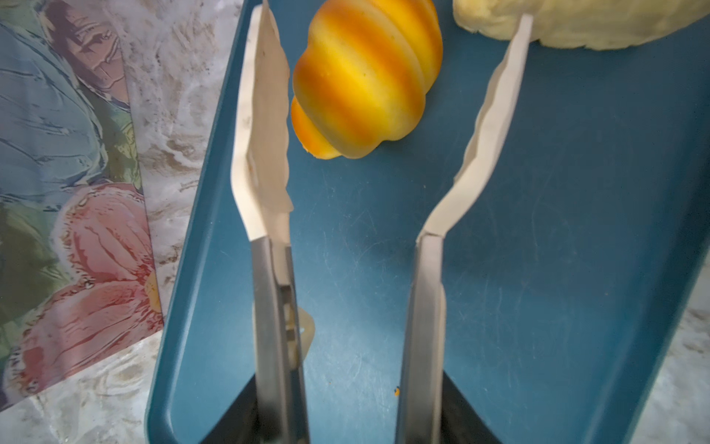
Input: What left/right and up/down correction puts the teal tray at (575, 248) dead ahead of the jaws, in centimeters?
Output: Right: 12.2 cm, up: 1.5 cm.
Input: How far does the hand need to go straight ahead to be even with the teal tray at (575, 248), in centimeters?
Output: ~5.3 cm.
